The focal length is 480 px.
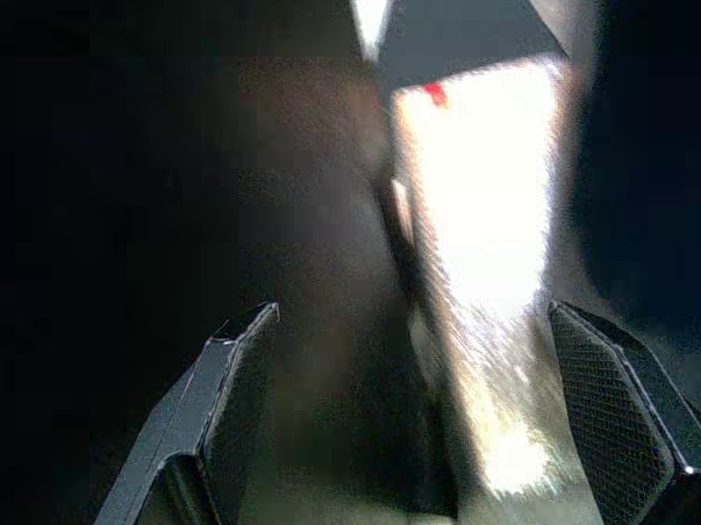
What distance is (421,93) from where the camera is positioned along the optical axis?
1.629 ft

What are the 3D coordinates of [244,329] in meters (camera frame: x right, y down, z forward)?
(-0.021, 0.013, 0.095)

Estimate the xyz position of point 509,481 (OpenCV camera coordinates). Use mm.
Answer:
(96, 132, 287)

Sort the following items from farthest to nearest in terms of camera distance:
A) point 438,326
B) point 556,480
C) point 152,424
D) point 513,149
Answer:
point 513,149
point 438,326
point 556,480
point 152,424

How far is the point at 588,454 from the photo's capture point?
0.302 ft

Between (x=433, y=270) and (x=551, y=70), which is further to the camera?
(x=551, y=70)

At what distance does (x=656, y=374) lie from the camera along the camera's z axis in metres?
0.078

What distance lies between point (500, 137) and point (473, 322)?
20.2 centimetres

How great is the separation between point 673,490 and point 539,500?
0.255 meters

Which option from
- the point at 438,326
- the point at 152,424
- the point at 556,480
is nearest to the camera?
the point at 152,424

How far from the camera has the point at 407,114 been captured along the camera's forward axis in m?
0.486

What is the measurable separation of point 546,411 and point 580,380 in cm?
23.0

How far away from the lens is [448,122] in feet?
1.544

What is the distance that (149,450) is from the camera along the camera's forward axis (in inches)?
2.73

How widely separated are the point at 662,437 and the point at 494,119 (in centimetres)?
44.0

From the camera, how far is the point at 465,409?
31.3 centimetres

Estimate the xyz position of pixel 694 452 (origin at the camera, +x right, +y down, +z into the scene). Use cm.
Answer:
(4.8, 2.6, 6.6)

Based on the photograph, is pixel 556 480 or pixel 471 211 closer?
pixel 556 480

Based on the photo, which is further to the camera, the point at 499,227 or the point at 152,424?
the point at 499,227

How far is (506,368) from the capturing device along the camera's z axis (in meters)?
0.321

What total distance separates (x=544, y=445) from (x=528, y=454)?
0.038ft

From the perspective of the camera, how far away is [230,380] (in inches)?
3.20
